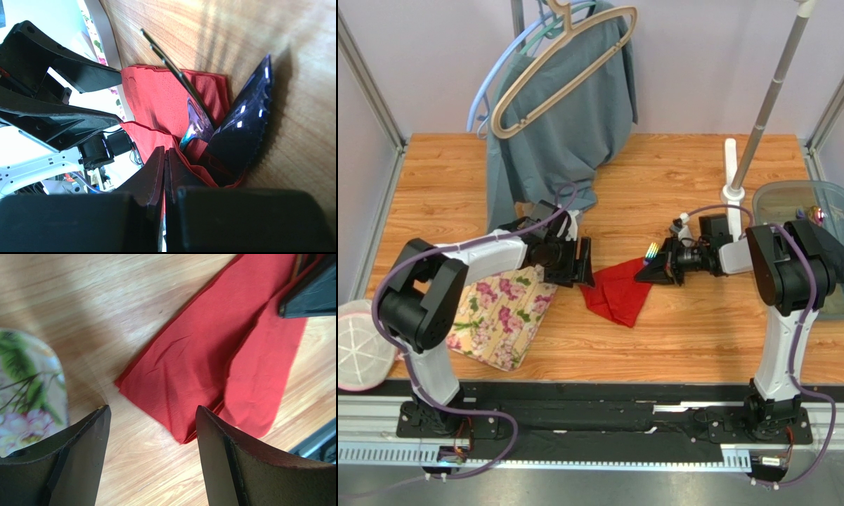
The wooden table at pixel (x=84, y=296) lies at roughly 11.5 centimetres from the camera.
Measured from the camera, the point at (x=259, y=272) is 16.3 centimetres away.
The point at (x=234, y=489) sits 7.8 centimetres from the camera.
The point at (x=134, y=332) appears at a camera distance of 13.7 centimetres.
